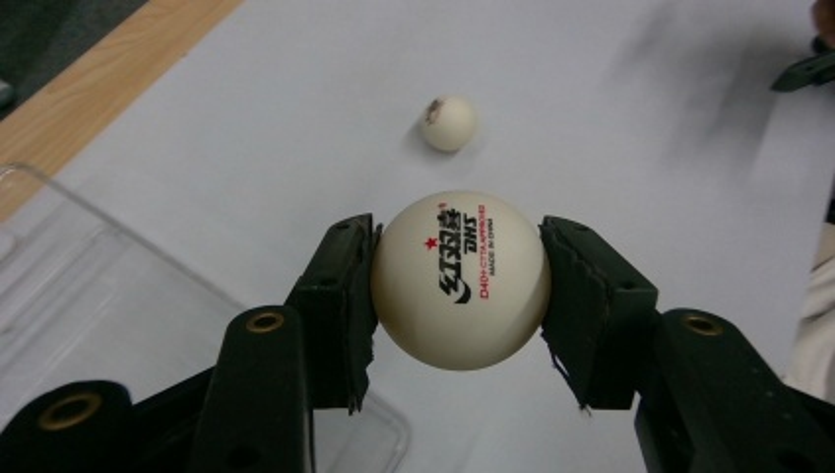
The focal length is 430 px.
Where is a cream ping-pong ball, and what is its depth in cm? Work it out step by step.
Location: (459, 267)
Edge pixels: (371, 280), (550, 280)
Size in the image = 550 − 371 = 179 px
True size ≈ 3.3 cm
Depth = focal length × true size / size in the image = 430 × 3.3 / 179 = 7.9 cm
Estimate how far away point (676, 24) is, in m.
0.384
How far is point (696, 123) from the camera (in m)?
0.344
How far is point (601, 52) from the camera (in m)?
0.371
